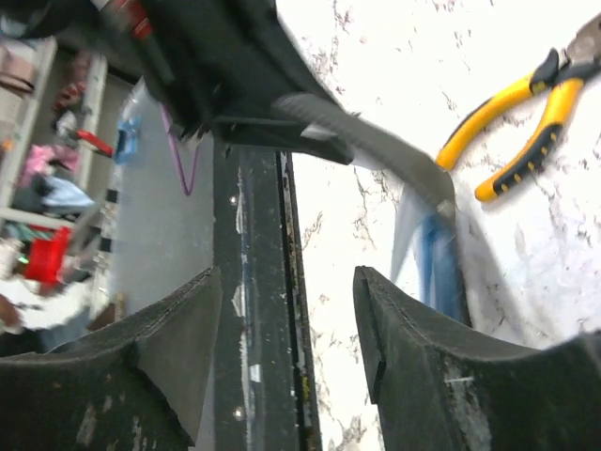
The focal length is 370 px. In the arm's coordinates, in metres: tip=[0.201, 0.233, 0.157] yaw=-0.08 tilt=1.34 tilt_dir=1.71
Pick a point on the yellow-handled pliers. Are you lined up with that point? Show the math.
Yellow-handled pliers: pixel (566, 69)
Spot straight below the gripper: (438, 314)
Offset right in the image ≈ 0.107 m
Offset up in the image ≈ 0.128 m
Image right, in the arm's axes = (cos(yaw), sin(yaw)) = (cos(-0.08), sin(-0.08)) = (0.997, -0.080)
Image up, in the arm's axes = (-sin(yaw), cos(yaw)) = (0.080, 0.997)
Move = offset right * image right + offset up * image up = 0.107 * (0.997, -0.080) + 0.128 * (0.080, 0.997) = (0.117, 0.119) m
Goal = tip + move = (0.201, 0.233) + (0.117, 0.119) = (0.318, 0.352) m
Length of the move = sqrt(0.117^2 + 0.119^2) = 0.167 m
Lined up (within 0.02 m)? 0.167 >= 0.02, so no
